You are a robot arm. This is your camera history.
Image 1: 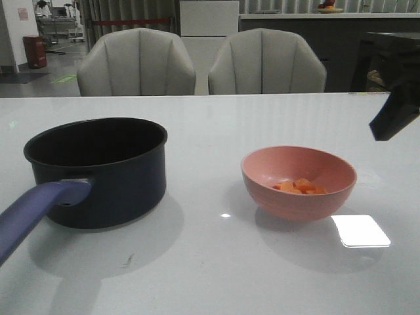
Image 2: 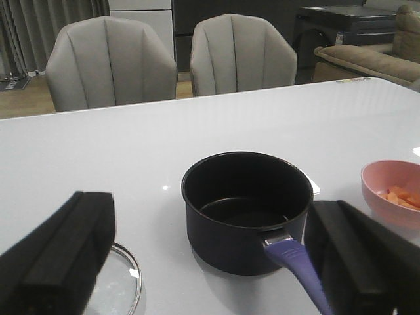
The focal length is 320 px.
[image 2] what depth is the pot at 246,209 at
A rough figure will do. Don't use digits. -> nineteen inches
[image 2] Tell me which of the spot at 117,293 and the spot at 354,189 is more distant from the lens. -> the spot at 354,189
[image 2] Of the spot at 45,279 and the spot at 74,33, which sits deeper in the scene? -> the spot at 74,33
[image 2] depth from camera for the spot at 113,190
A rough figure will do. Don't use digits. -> twenty-one inches
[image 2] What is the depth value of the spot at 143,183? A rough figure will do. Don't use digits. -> twenty-two inches
